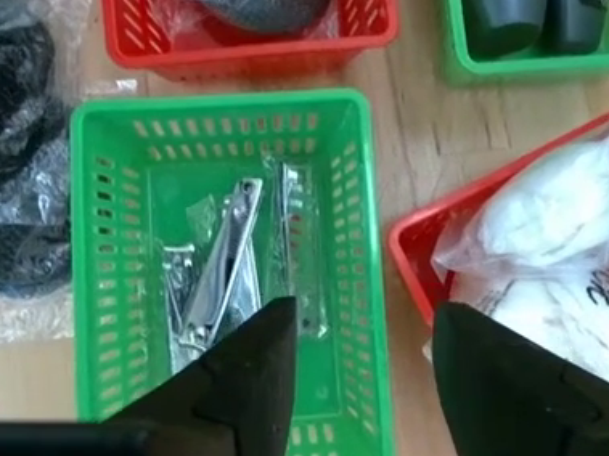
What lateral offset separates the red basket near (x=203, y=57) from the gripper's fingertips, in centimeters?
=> 5.3 cm left
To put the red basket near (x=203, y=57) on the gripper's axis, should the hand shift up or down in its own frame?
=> up
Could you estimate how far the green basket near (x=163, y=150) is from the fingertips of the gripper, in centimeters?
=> about 15.5 cm
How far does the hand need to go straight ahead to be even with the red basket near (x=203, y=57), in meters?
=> about 0.113 m
